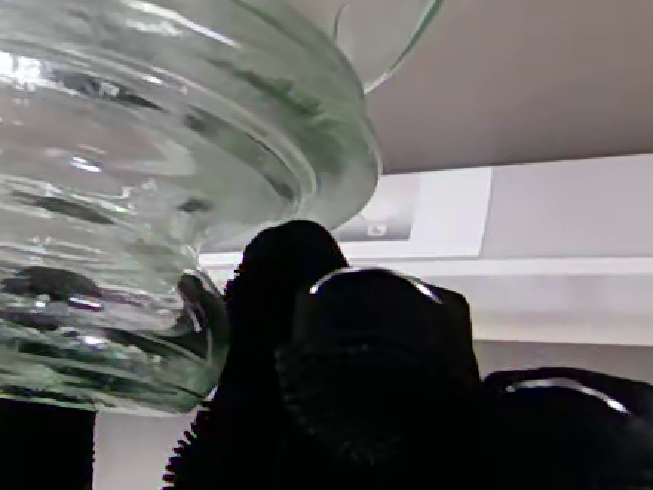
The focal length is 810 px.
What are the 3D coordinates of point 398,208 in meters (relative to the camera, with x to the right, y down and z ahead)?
(0.039, -0.022, 0.499)

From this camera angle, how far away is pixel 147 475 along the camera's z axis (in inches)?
18.23

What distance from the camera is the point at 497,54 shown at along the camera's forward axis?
14.81 inches

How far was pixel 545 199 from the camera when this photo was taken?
1.520 ft

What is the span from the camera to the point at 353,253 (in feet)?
1.633

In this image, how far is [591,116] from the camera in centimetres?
42.8

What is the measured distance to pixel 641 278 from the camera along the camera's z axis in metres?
0.424

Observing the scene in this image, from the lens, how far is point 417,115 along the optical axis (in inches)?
17.64

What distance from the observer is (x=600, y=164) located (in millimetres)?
463

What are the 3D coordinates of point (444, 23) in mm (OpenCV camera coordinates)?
(47, -93, 353)

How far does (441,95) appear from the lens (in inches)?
16.71
